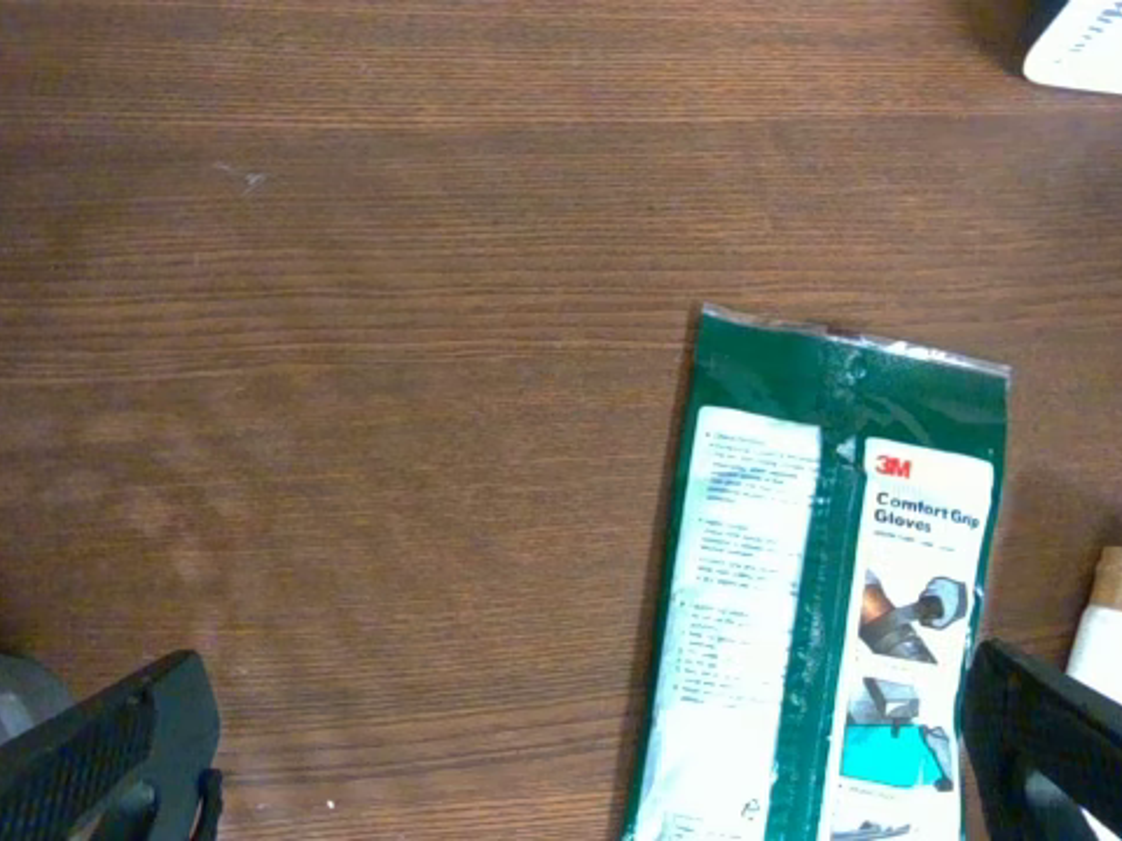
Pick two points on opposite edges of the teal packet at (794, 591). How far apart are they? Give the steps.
True size: about 13.0 cm
Endpoints: (667, 573), (977, 617)
Apparent size = sqrt((977 - 667)^2 + (617 - 573)^2) = 313 px
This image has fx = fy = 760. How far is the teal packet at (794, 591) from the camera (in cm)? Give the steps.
Distance from the camera = focal length * true size / apparent size = 760 * 13.0 / 313 = 31.6 cm
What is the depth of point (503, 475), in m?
0.316
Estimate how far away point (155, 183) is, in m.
0.320
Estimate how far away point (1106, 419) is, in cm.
34.3
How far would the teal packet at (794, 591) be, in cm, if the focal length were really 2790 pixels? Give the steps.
Distance from the camera = focal length * true size / apparent size = 2790 * 13.0 / 313 = 115.9 cm
